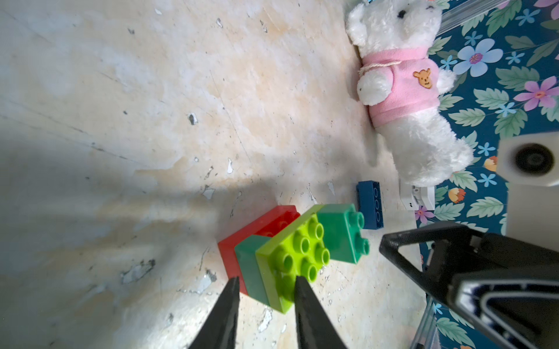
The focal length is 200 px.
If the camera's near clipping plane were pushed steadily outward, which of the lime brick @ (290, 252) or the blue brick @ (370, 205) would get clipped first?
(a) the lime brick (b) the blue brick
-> (a)
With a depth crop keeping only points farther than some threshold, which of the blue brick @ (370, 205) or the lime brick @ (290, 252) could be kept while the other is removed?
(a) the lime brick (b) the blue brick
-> (b)
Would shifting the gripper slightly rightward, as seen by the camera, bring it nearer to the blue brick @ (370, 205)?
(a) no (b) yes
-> (b)
